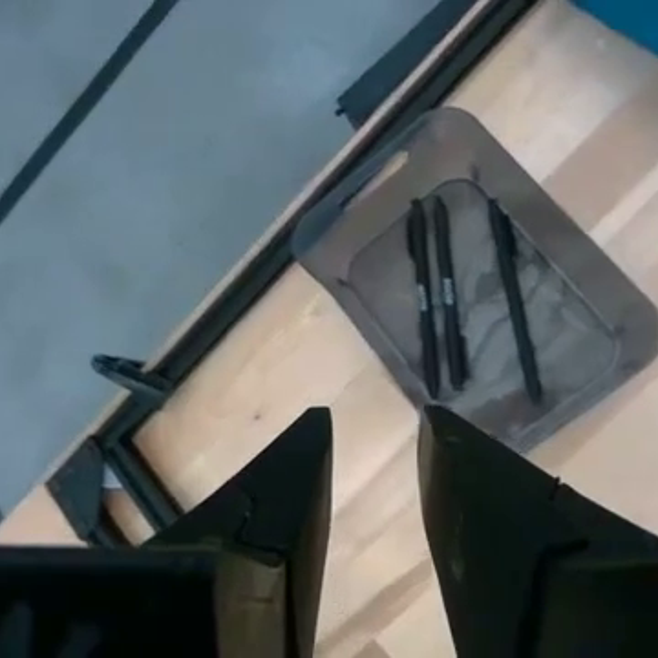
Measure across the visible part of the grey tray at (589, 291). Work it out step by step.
True size ≈ 15.9 cm
Opposite edges: (389, 372), (561, 208)
Apparent size = √((561 - 389)² + (372 - 208)²) = 238 px
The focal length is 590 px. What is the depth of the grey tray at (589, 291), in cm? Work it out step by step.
Distance = focal length × true size / apparent size = 590 × 15.9 / 238 = 39.4 cm
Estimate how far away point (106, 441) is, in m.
0.48
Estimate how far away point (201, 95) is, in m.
1.59
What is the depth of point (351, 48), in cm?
146.3
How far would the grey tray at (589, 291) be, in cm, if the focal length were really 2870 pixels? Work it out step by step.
Distance = focal length × true size / apparent size = 2870 × 15.9 / 238 = 191.7 cm
